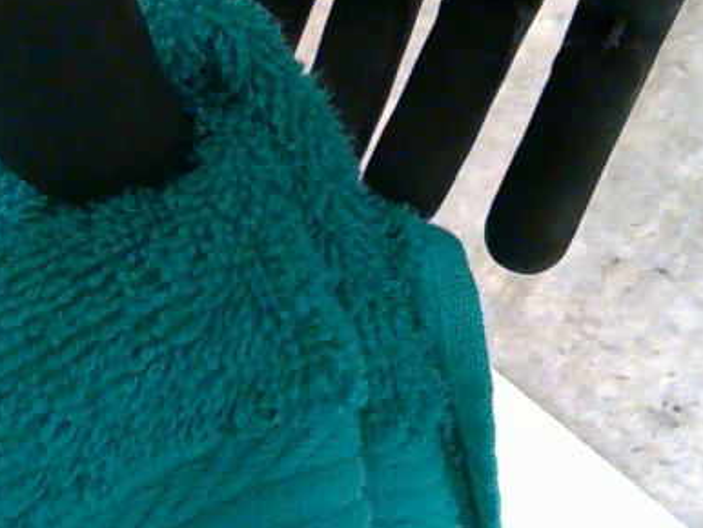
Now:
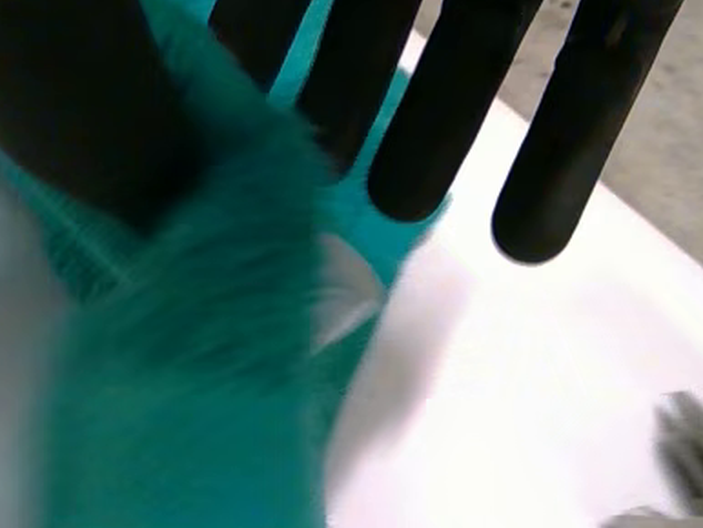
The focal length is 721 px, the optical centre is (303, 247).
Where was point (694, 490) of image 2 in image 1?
out of view
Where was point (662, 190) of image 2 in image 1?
out of view
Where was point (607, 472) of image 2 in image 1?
out of view
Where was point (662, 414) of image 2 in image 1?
out of view
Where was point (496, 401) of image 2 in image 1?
out of view
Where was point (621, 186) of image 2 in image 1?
out of view
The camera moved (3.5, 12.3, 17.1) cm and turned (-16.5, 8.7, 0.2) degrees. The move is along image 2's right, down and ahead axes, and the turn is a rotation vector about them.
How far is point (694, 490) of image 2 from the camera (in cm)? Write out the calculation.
Same point in image 1: out of view, so can't triangulate
Estimated depth ≈ 21.0 cm
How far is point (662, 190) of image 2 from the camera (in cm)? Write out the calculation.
Same point in image 1: out of view, so can't triangulate
Estimated depth ≈ 51.3 cm
